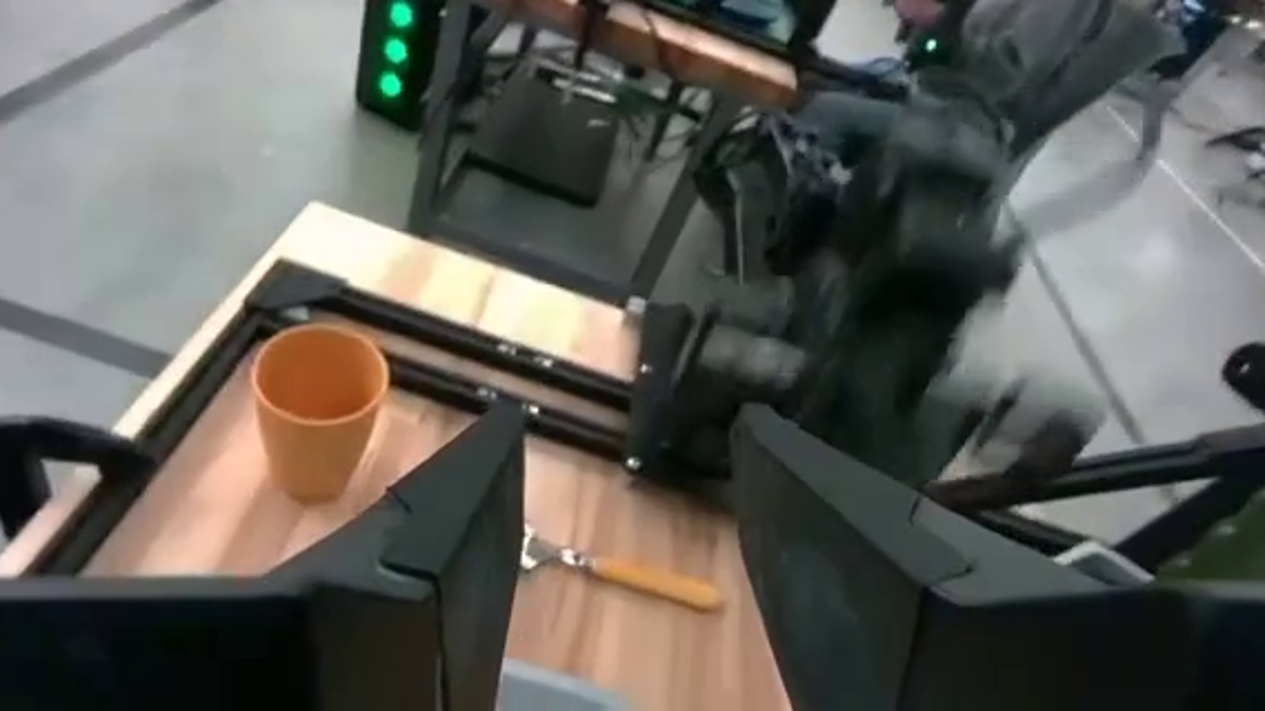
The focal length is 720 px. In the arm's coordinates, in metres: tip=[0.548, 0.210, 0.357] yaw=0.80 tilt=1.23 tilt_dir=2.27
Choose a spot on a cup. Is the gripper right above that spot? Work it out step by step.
Cup: pixel (319, 367)
Spot straight below the gripper: below the image
Error right in the image ≈ -0.108 m
Error up in the image ≈ 0.267 m
Image right, in the arm's axes = (cos(yaw), sin(yaw)) = (cos(0.80), sin(0.80)) = (0.697, 0.717)
Image up, in the arm's axes = (-sin(yaw), cos(yaw)) = (-0.717, 0.697)
Move = error right * image right + error up * image up = -0.108 * (0.697, 0.717) + 0.267 * (-0.717, 0.697) = (-0.267, 0.109) m
Goal = tip + move = (0.548, 0.210) + (-0.267, 0.109) = (0.281, 0.319) m
Distance to move = sqrt((-0.267)^2 + 0.109^2) = 0.288 m
Lined up (within 0.02 m)? 0.288 >= 0.02, so no
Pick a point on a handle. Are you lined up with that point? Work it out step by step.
Handle: pixel (674, 587)
Spot straight below the gripper: below the image
Error right in the image ≈ 0.163 m
Error up in the image ≈ 0.196 m
Image right, in the arm's axes = (cos(yaw), sin(yaw)) = (cos(0.80), sin(0.80)) = (0.697, 0.717)
Image up, in the arm's axes = (-sin(yaw), cos(yaw)) = (-0.717, 0.697)
Move = error right * image right + error up * image up = 0.163 * (0.697, 0.717) + 0.196 * (-0.717, 0.697) = (-0.027, 0.253) m
Goal = tip + move = (0.548, 0.210) + (-0.027, 0.253) = (0.521, 0.463) m
Distance to move = sqrt((-0.027)^2 + 0.253^2) = 0.254 m
Lined up (within 0.02 m)? 0.254 >= 0.02, so no
